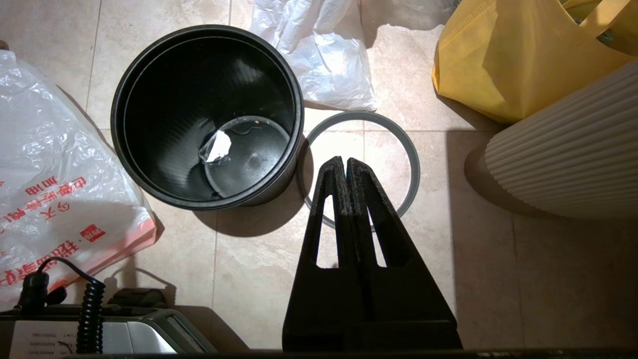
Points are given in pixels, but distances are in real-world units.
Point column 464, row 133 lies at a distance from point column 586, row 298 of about 40.4 centimetres.
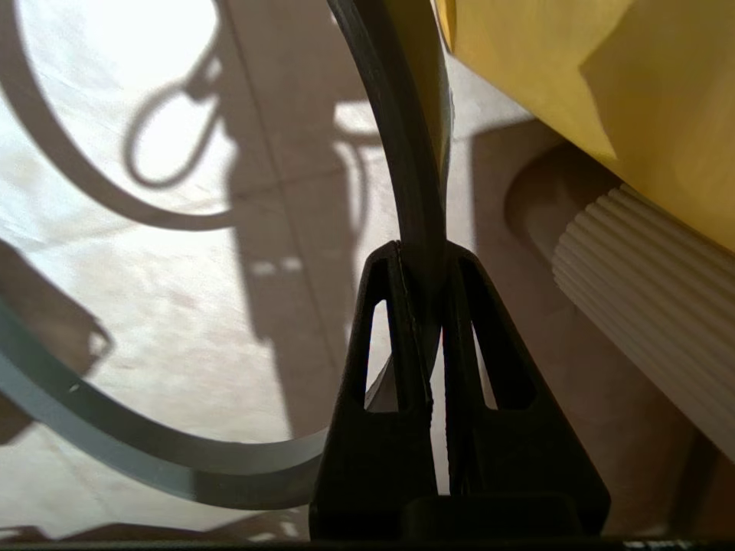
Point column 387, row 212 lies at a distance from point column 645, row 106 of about 24.2 centimetres.
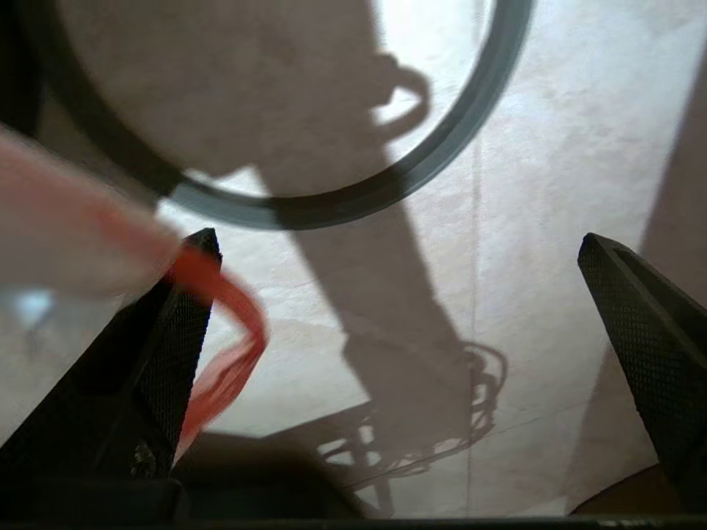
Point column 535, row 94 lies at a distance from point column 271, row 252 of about 20.8 centimetres.
